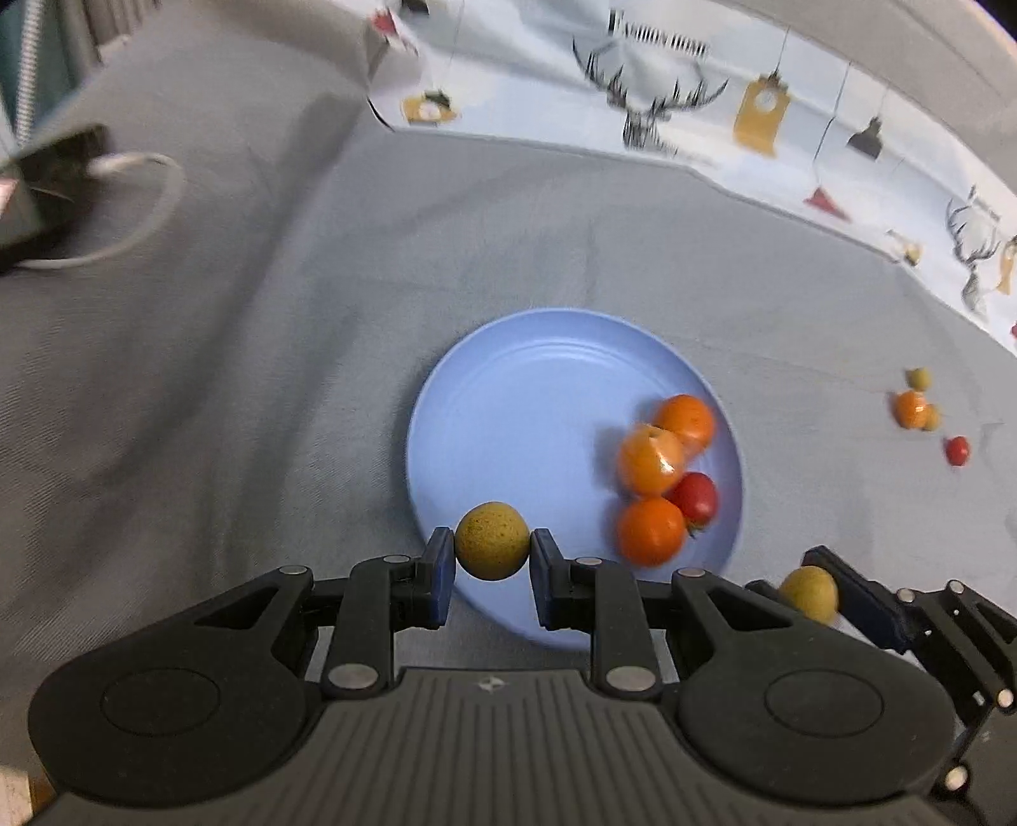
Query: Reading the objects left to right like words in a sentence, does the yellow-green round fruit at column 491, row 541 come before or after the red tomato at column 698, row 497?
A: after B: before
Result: B
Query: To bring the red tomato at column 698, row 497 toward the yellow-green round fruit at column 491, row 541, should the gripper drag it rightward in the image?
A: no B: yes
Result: A
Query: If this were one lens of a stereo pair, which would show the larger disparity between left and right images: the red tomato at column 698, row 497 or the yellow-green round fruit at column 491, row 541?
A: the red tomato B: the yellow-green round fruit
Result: B
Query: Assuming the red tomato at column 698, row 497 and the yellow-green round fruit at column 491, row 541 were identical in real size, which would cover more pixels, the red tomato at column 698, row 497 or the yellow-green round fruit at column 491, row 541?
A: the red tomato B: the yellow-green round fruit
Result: B
